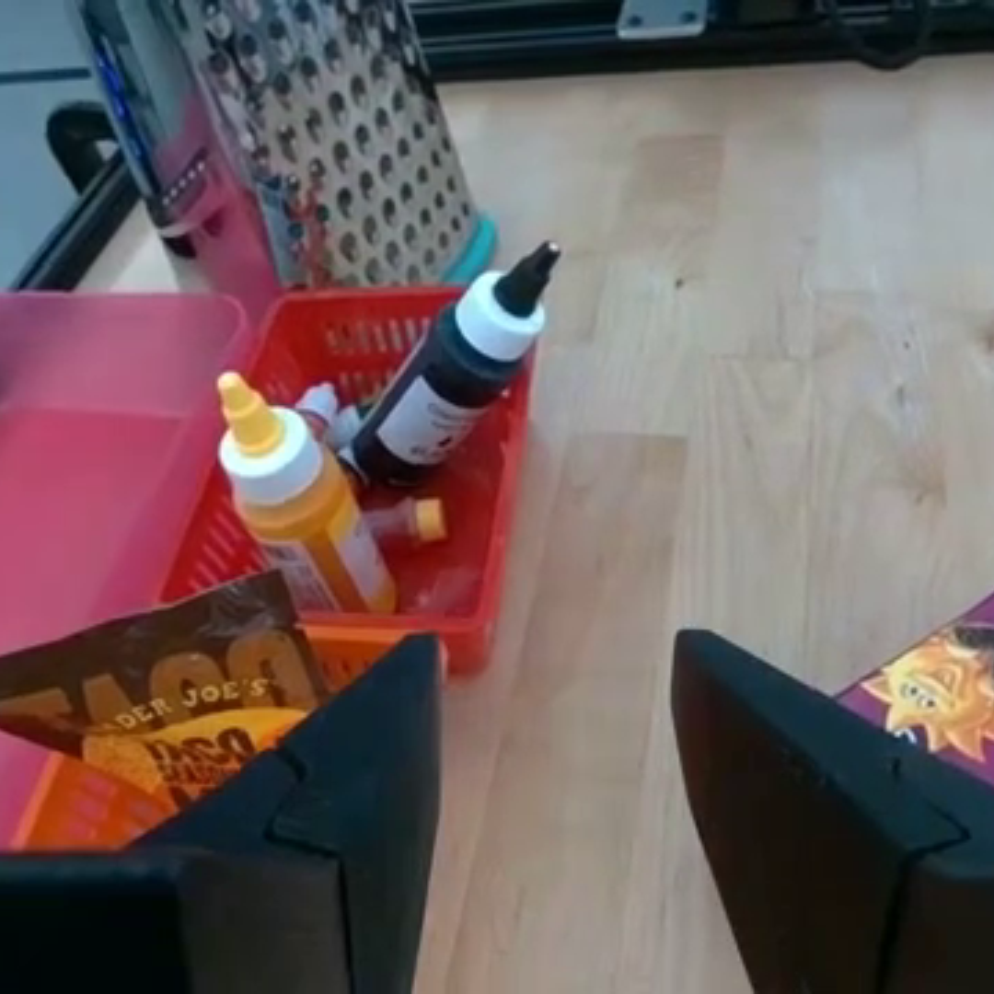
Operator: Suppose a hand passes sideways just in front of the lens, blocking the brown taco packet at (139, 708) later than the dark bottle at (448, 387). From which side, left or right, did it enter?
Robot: right
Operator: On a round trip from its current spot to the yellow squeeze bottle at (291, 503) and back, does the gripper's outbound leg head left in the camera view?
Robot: yes
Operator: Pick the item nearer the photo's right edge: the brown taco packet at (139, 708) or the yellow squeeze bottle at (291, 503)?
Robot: the yellow squeeze bottle
